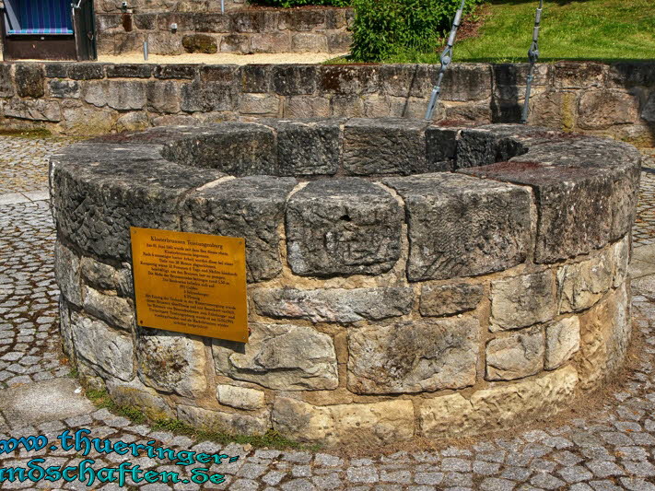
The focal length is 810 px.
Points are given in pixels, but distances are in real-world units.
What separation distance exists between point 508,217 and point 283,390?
4.10 feet

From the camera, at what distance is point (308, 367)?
3537mm

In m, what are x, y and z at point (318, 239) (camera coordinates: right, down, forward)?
(-0.04, -0.03, 3.38)

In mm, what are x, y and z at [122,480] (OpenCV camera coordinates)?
(-840, 965, 3321)

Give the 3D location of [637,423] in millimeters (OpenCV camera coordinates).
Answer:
(1441, 828, 3773)

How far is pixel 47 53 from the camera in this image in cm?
1414

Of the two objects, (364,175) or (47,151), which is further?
(47,151)

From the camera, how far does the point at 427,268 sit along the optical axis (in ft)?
11.3

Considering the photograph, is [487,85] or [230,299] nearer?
[230,299]

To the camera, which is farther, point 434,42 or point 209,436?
point 434,42

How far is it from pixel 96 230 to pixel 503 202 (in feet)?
6.12

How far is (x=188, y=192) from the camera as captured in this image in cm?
354

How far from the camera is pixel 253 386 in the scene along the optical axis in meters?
3.63

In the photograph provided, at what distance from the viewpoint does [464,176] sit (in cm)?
384

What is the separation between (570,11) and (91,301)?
40.4 ft

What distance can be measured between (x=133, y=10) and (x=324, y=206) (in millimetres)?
15416

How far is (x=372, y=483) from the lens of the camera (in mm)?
3311

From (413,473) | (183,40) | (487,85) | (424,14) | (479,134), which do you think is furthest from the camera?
(183,40)

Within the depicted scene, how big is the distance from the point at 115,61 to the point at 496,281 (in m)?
13.6

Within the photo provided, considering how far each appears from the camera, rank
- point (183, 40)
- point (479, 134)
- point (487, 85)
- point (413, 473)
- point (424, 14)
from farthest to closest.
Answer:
point (183, 40) > point (424, 14) > point (487, 85) > point (479, 134) > point (413, 473)

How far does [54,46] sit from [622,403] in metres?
12.6

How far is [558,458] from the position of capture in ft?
11.4

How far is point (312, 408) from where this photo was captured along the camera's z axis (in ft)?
11.8
